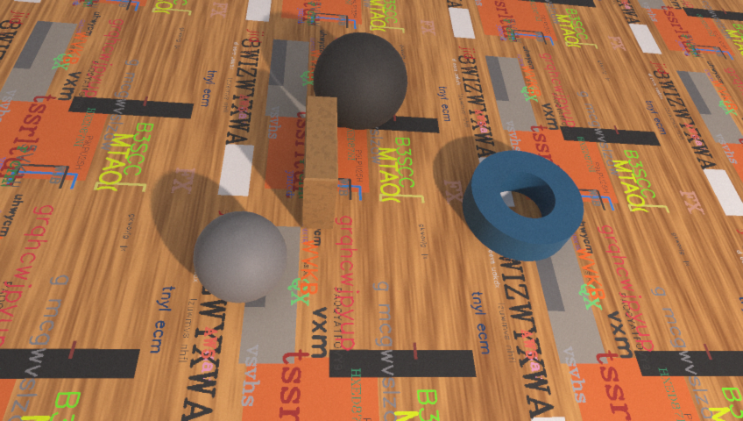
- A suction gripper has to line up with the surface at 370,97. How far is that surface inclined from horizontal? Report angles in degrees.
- 64°
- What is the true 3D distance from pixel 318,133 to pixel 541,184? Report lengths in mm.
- 134 mm
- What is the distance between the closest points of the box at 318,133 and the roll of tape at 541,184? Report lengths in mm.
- 76 mm
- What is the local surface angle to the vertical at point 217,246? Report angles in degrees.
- 64°
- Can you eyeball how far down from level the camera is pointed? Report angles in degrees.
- 55°
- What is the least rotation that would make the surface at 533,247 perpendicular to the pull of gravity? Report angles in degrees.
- 88°
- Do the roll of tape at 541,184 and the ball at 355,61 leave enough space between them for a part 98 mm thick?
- no
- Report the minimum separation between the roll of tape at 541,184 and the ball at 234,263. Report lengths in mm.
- 106 mm
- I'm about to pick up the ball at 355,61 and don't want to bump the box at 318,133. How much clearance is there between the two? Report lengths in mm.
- 6 mm
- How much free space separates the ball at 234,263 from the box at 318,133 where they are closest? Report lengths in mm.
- 19 mm
